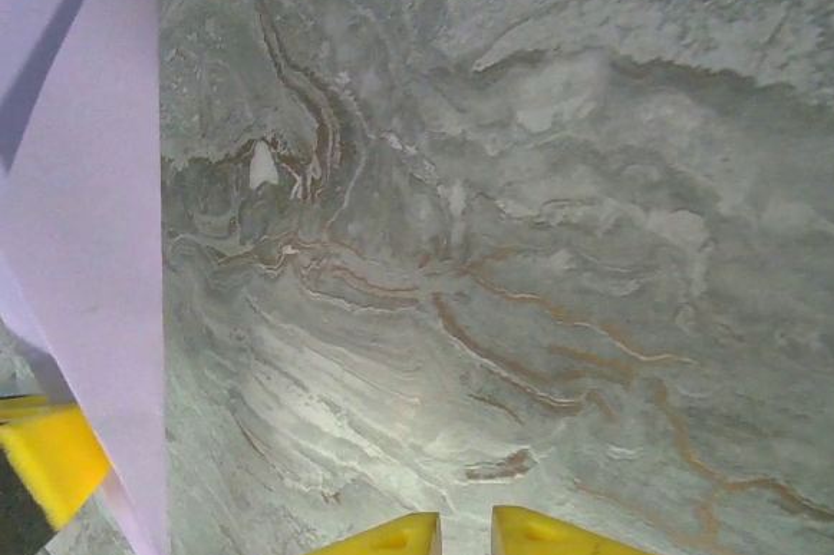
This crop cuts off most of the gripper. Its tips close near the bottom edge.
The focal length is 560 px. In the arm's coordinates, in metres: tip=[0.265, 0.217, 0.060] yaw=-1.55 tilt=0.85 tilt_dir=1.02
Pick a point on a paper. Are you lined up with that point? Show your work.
Paper: pixel (81, 258)
Where the gripper would land if lowered straight down: (604, 476)
Error right in the picture ≈ -0.128 m
Error up in the picture ≈ 0.056 m
Picture right, in the arm's axes = (cos(yaw), sin(yaw)) = (cos(-1.55), sin(-1.55)) = (0.021, -1.000)
Picture up, in the arm's axes = (-sin(yaw), cos(yaw)) = (1.000, 0.021)
Move = error right · picture right + error up · picture up = -0.128 · (0.021, -1.000) + 0.056 · (1.000, 0.021) = (0.053, 0.129) m
Target = tip + move = (0.265, 0.217) + (0.053, 0.129) = (0.318, 0.346) m
Distance to move = √(0.053² + 0.129²) = 0.139 m
Lined up (within 0.02 m)? 0.139 ≥ 0.02, so no
